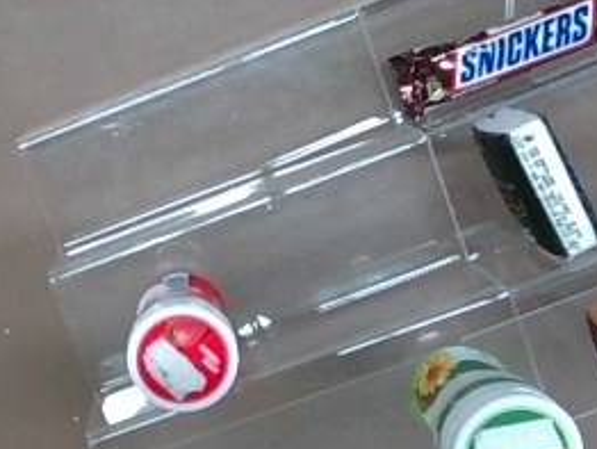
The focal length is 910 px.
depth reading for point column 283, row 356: 60 centimeters.
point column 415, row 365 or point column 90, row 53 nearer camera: Point column 415, row 365.
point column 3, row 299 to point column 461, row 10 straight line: 34 centimeters.
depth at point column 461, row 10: 58 centimeters.
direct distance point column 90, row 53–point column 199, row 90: 7 centimeters.
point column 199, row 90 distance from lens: 56 centimeters.
